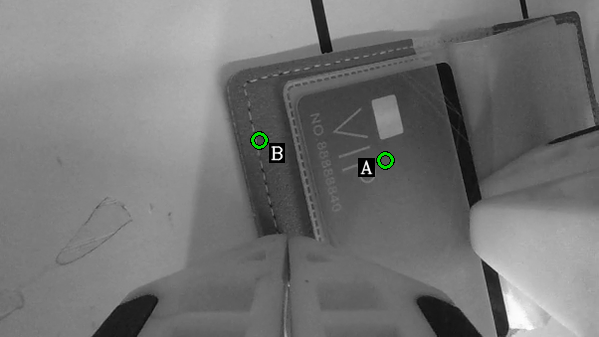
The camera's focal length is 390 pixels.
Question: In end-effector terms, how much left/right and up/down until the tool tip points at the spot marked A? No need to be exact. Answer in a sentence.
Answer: The end effector points straight at the spot marked A after shifting 0.03 meters right and 0.01 meters up.

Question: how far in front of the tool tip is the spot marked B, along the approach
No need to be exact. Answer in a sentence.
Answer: Depth-wise, along the approach, the spot marked B lies in front of the fingers by 0.01 meters.

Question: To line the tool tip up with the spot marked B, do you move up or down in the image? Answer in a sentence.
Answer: In this camera frame, the fingers aim at the spot marked B once they move up.

